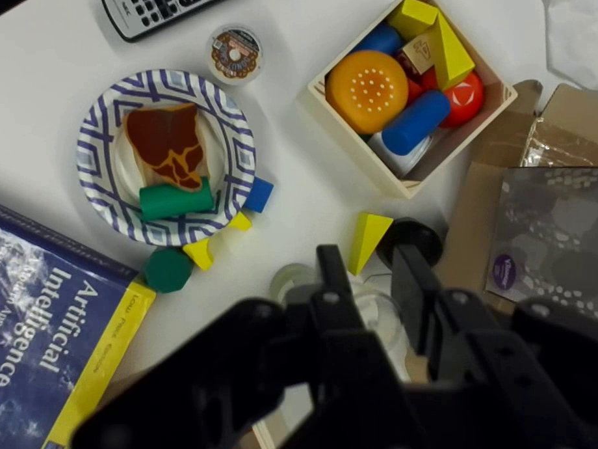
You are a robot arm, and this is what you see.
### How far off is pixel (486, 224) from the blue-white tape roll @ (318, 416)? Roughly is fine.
Not in this picture.

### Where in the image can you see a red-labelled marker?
No red-labelled marker in view.

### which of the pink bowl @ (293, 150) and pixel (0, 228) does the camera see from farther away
Pink bowl not found.

